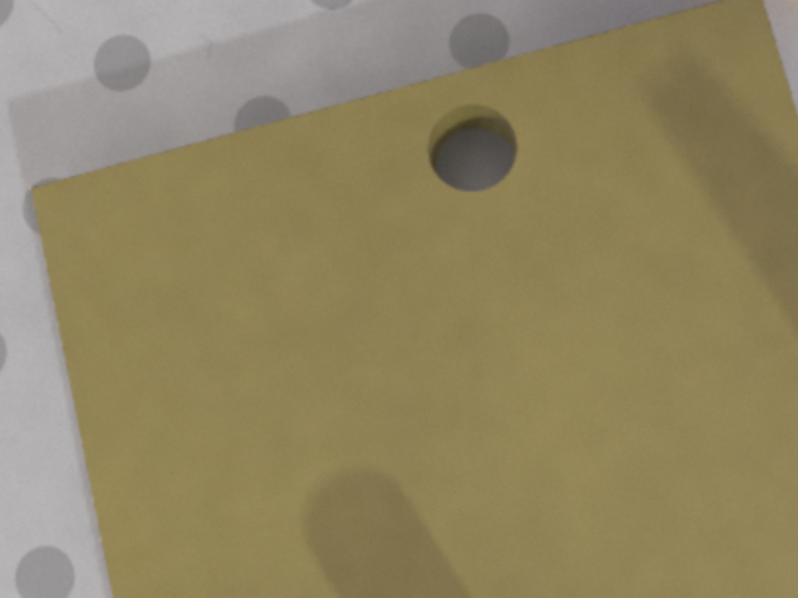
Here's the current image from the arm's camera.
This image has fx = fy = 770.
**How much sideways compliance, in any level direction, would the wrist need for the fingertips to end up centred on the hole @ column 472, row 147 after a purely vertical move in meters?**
0.08

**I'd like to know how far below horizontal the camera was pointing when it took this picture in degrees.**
79

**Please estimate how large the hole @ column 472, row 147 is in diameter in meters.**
0.02

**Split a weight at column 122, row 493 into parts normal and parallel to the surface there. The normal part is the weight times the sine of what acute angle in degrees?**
90

